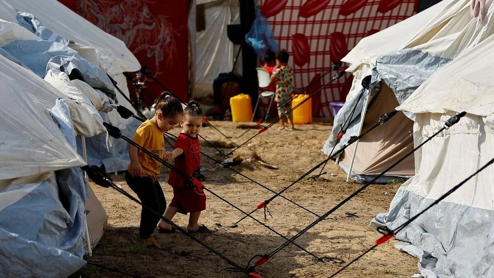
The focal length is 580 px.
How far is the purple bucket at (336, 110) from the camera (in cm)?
937.1
